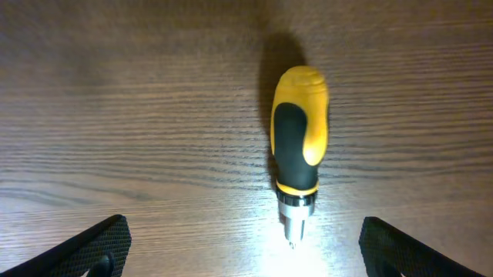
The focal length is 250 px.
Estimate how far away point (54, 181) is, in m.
0.148
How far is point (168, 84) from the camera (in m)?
0.136
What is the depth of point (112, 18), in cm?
12.2
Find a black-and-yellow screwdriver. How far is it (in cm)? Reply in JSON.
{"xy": [300, 107], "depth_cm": 11.6}
